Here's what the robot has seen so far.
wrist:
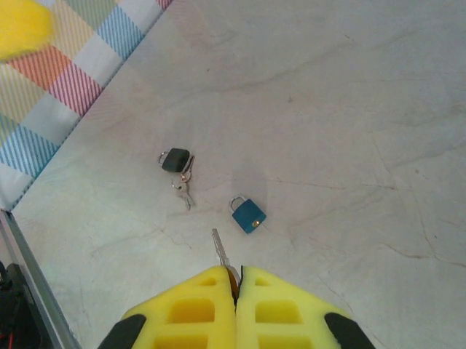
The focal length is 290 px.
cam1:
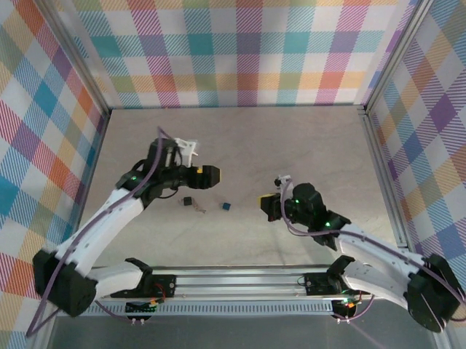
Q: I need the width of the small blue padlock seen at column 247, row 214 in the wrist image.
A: 0.9 inches, roughly.
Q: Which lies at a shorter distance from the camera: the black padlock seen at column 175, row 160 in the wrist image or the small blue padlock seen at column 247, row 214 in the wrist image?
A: The small blue padlock.
